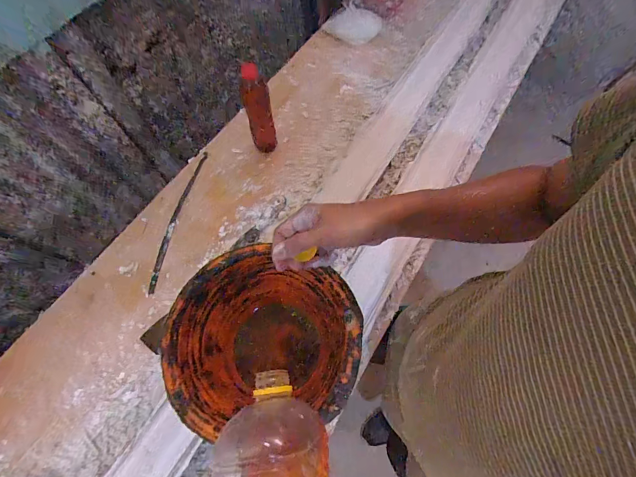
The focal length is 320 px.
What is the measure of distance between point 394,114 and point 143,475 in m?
0.867

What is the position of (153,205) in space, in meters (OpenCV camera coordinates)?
(-0.377, -0.075, 0.729)

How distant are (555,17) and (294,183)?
101.1 cm

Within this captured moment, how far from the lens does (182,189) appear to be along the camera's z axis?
74.9 centimetres

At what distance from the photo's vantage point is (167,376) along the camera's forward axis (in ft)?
1.303

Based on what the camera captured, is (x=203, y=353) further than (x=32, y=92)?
No

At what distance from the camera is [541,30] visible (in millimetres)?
971

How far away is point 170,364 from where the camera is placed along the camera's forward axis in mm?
408

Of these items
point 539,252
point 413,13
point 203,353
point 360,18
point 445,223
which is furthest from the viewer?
point 413,13

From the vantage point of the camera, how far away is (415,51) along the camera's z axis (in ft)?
3.026

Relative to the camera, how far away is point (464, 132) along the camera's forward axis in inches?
31.21

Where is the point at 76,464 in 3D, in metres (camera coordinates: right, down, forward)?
(-0.407, 0.381, 0.535)

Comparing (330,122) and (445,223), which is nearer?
(445,223)

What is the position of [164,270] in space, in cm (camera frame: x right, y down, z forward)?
(-32.4, 6.8, 67.0)

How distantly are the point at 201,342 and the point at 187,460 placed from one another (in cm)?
20.8

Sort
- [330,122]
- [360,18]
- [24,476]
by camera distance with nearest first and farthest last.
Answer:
1. [24,476]
2. [330,122]
3. [360,18]

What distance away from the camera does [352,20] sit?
917mm

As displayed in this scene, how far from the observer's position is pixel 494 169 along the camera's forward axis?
2.679 ft

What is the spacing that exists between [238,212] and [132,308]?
294mm

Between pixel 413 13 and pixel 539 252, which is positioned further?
pixel 413 13

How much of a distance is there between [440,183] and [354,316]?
464 mm

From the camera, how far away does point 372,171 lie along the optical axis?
0.749 metres

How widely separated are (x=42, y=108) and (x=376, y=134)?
92.6 centimetres
